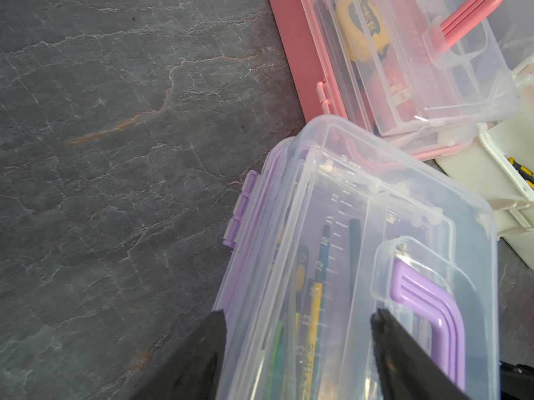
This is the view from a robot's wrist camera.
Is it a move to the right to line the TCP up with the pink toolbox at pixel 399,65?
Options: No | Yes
Yes
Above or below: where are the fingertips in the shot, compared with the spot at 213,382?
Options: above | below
above
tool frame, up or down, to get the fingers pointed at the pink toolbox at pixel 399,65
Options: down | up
up
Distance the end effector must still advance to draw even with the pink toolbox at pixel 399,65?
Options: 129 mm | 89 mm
129 mm
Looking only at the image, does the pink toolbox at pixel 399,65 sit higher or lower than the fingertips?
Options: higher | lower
higher
